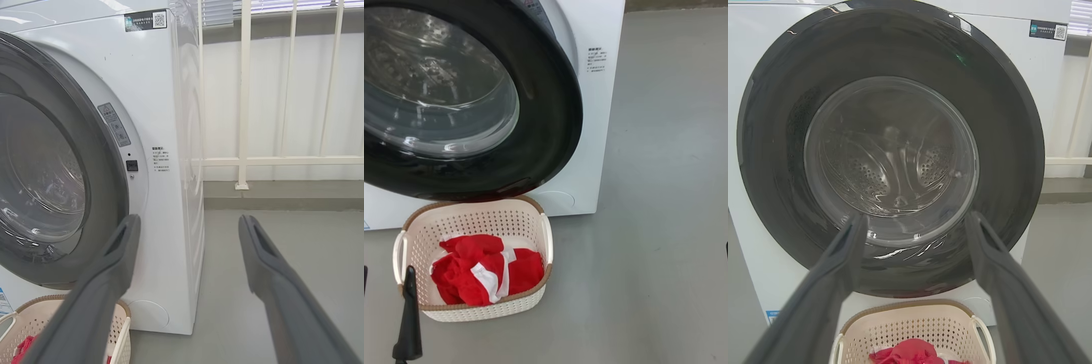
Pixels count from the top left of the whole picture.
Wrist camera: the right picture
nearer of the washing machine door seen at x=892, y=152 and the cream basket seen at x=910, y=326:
washing machine door
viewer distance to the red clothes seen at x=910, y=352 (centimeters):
43.3
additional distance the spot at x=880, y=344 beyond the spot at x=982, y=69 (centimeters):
20.4
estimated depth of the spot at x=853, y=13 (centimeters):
33.6
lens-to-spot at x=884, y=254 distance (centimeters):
49.1
